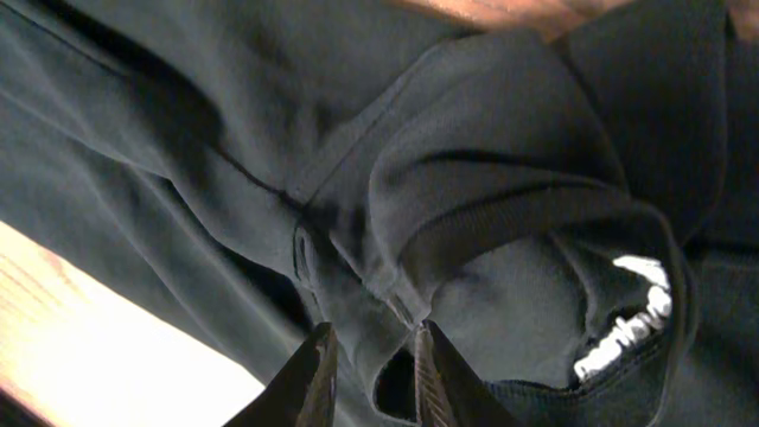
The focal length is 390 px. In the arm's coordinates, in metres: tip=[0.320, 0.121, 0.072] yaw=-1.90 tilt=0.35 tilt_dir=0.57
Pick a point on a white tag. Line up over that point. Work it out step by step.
White tag: at (633, 325)
Going straight down, the gripper lands at: (425, 257)
Offset right in the image ~ 0.073 m
Offset up in the image ~ -0.008 m
Image right, in the arm's axes = (cos(yaw), sin(yaw)) = (cos(-1.90), sin(-1.90)) = (-0.323, -0.946)
Image up, in the arm's axes = (-sin(yaw), cos(yaw)) = (0.946, -0.323)
Move = offset right * image right + offset up * image up = 0.073 * (-0.323, -0.946) + (-0.008) * (0.946, -0.323) = (-0.031, -0.066) m
Goal = tip + move = (0.320, 0.121) + (-0.031, -0.066) = (0.289, 0.055) m
Length of the move = sqrt((-0.031)**2 + (-0.066)**2) = 0.073 m
Lined up already (within 0.02 m)? 0.073 >= 0.02, so no
